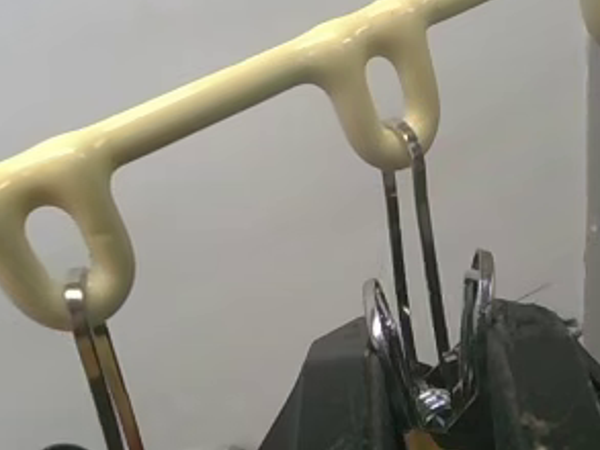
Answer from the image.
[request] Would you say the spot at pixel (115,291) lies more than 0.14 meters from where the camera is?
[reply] No.
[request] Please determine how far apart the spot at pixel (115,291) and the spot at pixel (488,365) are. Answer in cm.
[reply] It comes to 4.4 centimeters.
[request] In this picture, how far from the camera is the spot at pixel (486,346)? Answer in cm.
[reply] Roughly 8.6 centimeters.
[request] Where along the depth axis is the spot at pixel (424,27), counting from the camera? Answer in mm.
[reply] I'd estimate 109 millimeters.
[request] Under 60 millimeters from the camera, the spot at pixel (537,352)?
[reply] No.
